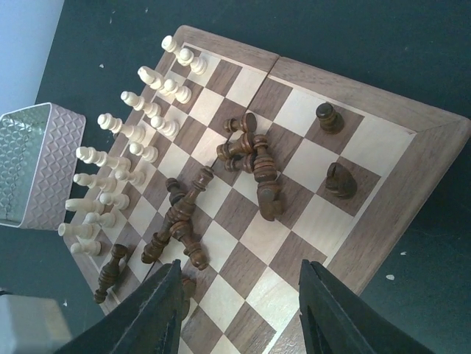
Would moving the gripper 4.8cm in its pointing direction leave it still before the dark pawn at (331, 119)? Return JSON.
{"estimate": true}
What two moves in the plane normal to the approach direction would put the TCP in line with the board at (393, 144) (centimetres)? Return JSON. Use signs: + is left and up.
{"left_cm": -9.6, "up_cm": 1.2}
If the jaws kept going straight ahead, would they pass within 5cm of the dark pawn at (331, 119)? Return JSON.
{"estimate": false}
